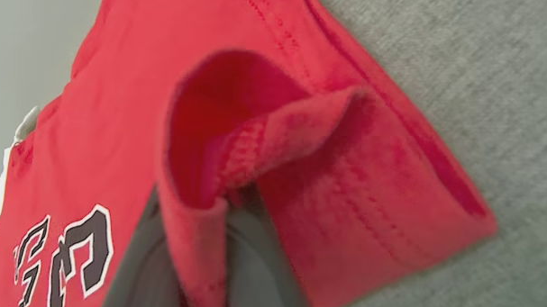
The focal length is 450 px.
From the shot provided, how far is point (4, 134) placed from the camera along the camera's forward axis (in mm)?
754

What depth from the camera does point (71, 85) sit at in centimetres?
28.3

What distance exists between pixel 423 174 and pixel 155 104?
0.410 ft

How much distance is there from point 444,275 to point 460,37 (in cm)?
5.7

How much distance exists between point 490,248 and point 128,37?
194mm

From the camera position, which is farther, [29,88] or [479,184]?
[29,88]

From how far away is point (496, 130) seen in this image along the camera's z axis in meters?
0.110

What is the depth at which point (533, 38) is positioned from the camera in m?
0.107

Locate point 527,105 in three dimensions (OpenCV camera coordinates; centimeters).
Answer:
(5.4, -1.1, 10.7)

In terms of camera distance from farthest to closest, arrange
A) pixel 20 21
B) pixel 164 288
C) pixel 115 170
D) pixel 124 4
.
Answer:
pixel 20 21 → pixel 124 4 → pixel 115 170 → pixel 164 288

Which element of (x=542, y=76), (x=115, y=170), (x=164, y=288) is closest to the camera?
(x=164, y=288)

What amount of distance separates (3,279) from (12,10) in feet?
1.491

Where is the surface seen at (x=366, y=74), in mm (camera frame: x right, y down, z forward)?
(25, -22, 128)

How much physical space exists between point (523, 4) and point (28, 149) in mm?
322

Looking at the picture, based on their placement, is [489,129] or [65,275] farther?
[65,275]

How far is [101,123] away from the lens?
0.237 metres

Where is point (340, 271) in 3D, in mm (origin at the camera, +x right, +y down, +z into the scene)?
(16, 30, 122)

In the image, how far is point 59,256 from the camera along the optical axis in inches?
9.70

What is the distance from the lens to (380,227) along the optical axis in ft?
0.382

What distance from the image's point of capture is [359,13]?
5.43 inches

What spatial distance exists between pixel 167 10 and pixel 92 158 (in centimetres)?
9.4

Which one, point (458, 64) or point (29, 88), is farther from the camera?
point (29, 88)

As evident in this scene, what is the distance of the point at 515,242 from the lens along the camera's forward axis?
106 millimetres
